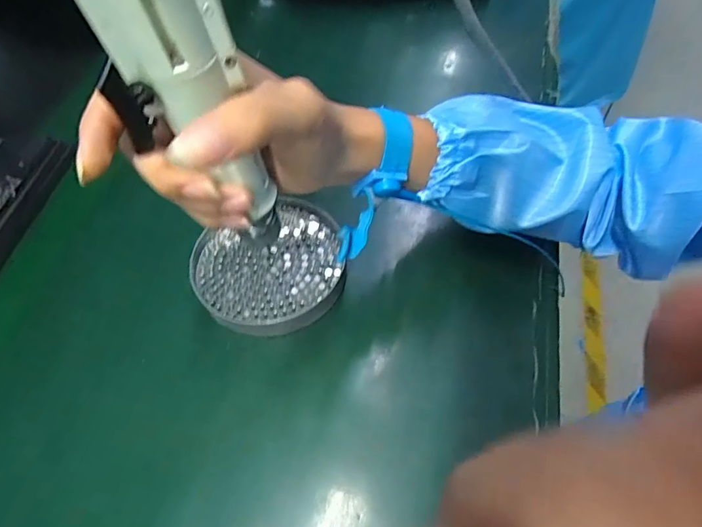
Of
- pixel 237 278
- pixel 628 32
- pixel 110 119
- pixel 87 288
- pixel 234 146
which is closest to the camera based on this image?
pixel 234 146

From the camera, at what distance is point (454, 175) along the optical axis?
11.54 inches

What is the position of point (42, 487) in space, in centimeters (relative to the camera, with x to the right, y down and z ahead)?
(-21.2, 15.4, 33.8)

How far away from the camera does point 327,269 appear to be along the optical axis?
1.184ft

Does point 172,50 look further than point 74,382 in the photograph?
No

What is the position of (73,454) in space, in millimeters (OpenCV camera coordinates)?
(-201, 138, 355)

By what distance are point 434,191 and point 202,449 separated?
0.850 ft

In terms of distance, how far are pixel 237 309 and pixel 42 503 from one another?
0.598ft

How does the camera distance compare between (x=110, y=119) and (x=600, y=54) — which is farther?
(x=600, y=54)

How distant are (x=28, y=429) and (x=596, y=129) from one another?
44.4 cm

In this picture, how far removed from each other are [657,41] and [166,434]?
3.971 feet

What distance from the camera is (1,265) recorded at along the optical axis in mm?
387

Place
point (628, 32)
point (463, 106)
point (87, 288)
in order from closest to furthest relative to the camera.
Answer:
point (463, 106)
point (87, 288)
point (628, 32)

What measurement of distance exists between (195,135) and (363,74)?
23.12 inches

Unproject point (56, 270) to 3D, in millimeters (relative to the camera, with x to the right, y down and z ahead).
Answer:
(-233, 6, 393)

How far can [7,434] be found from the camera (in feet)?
1.147

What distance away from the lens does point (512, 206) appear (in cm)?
31.2

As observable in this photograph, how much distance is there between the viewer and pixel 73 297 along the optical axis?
0.393 meters

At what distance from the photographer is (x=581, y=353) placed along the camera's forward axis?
3.614ft

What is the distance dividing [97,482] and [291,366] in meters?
0.157

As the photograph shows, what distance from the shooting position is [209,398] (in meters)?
0.390

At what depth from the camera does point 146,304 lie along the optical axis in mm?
405

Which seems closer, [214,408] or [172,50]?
[172,50]
